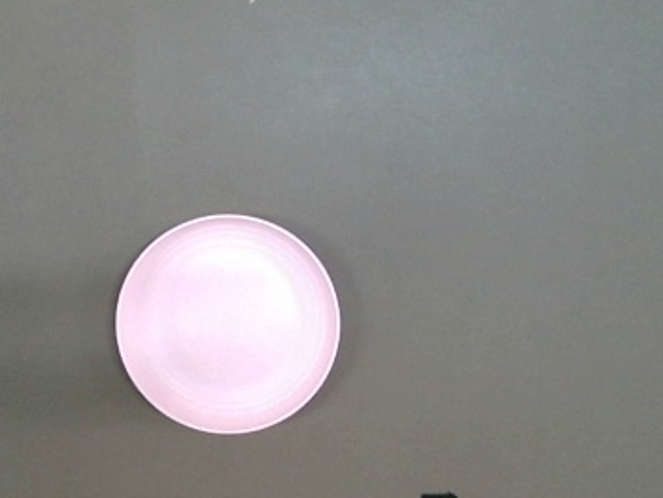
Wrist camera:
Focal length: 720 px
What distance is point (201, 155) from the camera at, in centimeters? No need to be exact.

63 centimeters, roughly.

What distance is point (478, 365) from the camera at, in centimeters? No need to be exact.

68 centimeters, roughly.

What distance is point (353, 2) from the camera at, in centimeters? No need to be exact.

63 centimeters, roughly.

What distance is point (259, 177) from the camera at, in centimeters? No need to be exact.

64 centimeters, roughly.

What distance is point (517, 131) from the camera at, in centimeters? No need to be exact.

66 centimeters, roughly.

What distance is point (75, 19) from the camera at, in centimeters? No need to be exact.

61 centimeters, roughly.

